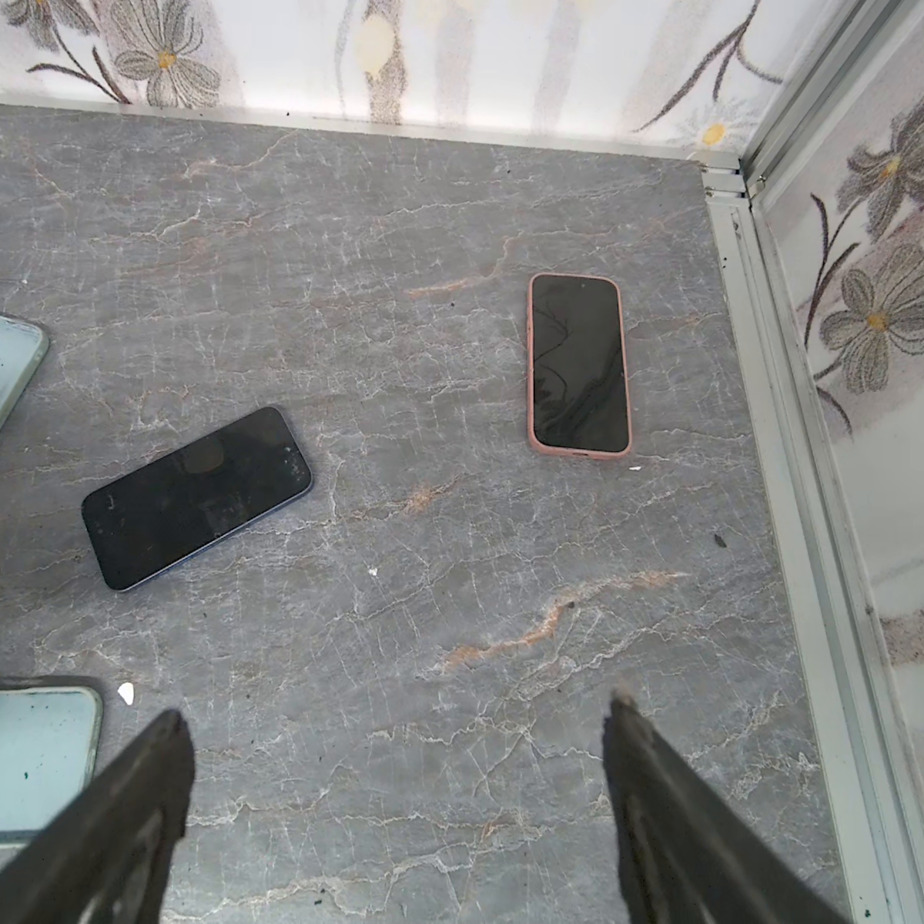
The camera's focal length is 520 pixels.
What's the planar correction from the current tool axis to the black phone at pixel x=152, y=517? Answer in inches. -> Left: 6.3 inches, down: 4.4 inches.
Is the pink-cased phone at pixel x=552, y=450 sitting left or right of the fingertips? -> Right.
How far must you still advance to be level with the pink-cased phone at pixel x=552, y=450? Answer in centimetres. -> 27.3 centimetres.
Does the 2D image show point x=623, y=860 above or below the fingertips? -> Below.
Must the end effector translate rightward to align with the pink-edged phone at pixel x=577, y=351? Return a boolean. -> True
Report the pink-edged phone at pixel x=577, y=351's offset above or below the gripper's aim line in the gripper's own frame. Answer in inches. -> Down: 1.4 inches.
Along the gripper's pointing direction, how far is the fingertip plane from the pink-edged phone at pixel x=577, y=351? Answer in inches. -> 13.0 inches.
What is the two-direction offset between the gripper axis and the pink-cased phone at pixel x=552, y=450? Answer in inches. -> Right: 4.7 inches, down: 3.4 inches.
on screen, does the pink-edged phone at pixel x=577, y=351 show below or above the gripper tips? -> Above.
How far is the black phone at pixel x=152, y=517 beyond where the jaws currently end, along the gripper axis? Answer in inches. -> 9.2 inches.
